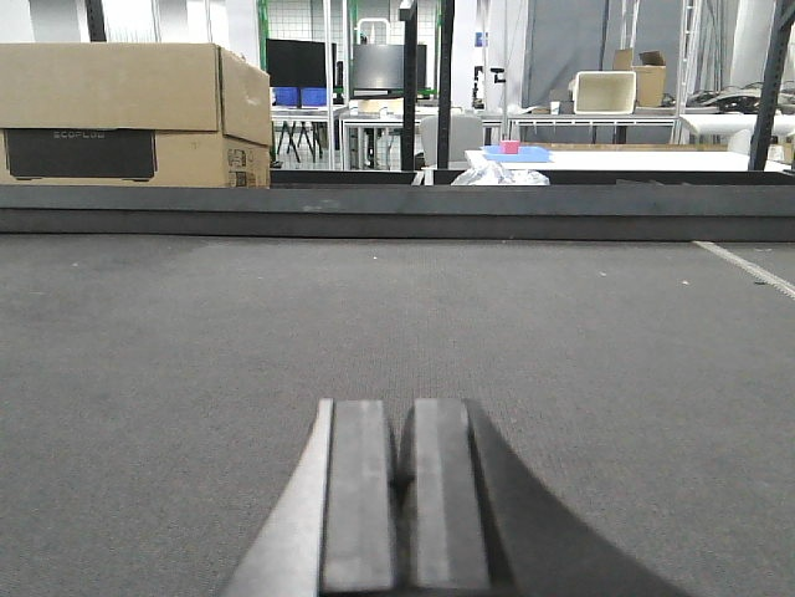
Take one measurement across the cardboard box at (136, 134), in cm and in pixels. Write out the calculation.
True span ≈ 21.0 cm
Endpoints: (136, 44), (136, 184)
Span in the image = 184 - 44 = 140 px
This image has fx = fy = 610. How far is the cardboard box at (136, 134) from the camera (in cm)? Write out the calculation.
Distance from the camera = focal length · true span / span in the image = 610 · 21.0 / 140 = 91.5 cm
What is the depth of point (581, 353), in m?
0.560
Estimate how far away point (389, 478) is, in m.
0.094
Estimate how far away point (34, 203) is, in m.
0.972
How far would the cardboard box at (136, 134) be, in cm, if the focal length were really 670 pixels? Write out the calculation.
Distance from the camera = focal length · true span / span in the image = 670 · 21.0 / 140 = 100.5 cm
